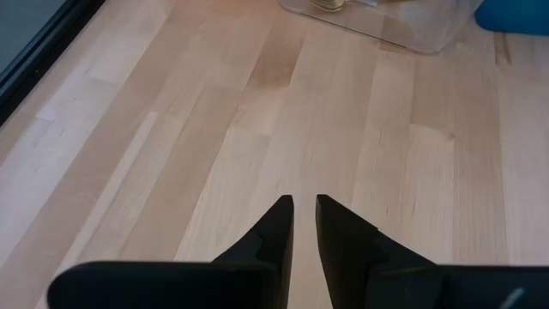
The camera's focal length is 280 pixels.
Input: Forward distance along the tool axis, fingertips to the blue bin seen at (519, 16) in centimetres?
Output: 27.1 centimetres.
Input: Is the blue bin seen at (519, 16) leftwards compared to the claw? Write 1 for yes and 0 for no.
Output: 0
